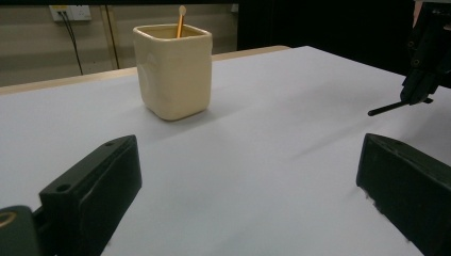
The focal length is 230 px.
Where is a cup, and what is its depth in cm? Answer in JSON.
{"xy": [172, 59], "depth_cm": 26.7}
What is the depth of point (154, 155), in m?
0.261
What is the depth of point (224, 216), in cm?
20.2
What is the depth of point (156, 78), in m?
0.279
